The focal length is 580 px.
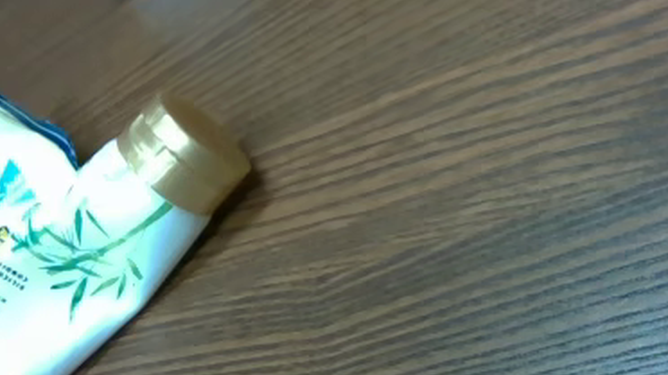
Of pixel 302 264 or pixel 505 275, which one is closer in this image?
pixel 505 275

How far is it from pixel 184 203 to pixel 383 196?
0.079 metres

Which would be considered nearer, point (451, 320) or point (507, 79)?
point (451, 320)

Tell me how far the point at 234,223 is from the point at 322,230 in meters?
0.048

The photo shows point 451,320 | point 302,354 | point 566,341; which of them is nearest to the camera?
point 566,341

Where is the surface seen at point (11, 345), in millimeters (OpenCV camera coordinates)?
(-134, 66, 244)

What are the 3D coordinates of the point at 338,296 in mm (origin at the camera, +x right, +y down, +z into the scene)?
(2, 38, 200)

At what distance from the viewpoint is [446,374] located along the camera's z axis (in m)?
0.165

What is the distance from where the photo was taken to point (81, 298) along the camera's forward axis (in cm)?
24.5

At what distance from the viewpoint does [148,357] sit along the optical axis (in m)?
0.237

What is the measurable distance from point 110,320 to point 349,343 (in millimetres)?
115

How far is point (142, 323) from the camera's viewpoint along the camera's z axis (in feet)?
0.822

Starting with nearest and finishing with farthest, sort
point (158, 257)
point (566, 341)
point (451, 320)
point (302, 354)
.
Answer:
1. point (566, 341)
2. point (451, 320)
3. point (302, 354)
4. point (158, 257)

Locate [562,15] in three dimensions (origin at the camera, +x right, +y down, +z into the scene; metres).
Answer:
(0.082, -0.062, 0.207)

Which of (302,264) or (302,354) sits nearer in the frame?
(302,354)

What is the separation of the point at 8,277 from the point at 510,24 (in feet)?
0.731

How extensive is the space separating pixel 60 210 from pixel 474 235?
16.1cm

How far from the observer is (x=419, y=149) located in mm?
213

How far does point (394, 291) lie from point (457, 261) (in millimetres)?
23

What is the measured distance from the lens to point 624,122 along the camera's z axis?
173 mm

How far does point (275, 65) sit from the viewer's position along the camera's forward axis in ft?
0.963

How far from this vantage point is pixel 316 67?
0.273 m

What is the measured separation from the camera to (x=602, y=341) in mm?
145
